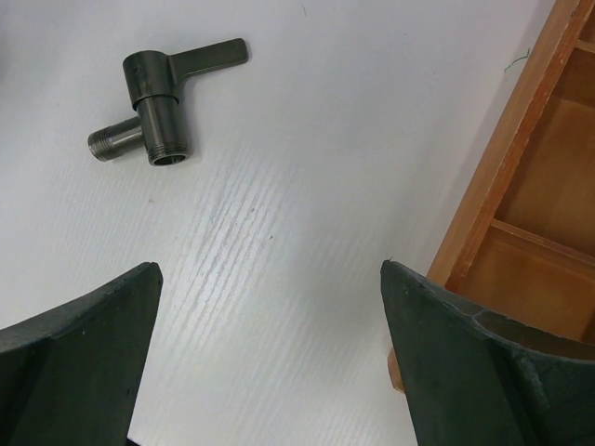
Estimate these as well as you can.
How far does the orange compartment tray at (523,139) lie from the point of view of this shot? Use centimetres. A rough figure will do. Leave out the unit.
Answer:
18
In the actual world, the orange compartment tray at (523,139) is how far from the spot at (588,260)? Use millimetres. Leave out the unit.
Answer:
58
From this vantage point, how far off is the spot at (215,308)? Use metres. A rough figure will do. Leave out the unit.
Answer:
0.25
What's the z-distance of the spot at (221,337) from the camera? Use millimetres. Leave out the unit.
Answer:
249
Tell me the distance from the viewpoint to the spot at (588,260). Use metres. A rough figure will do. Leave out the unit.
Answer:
0.18
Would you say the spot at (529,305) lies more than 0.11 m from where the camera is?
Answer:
yes
